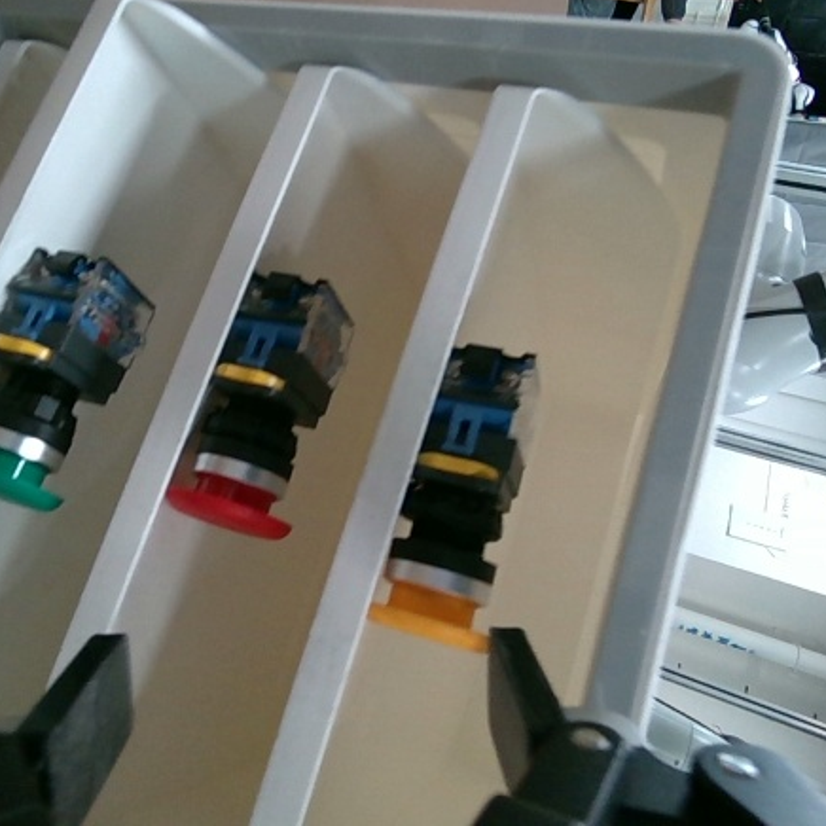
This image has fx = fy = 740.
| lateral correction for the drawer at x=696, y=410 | Right |
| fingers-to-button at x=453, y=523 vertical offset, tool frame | 2.3 centimetres up |
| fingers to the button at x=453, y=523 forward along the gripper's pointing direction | 2.8 centimetres |
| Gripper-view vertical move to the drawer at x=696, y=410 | Up |
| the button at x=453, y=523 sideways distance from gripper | 3.5 centimetres to the right |
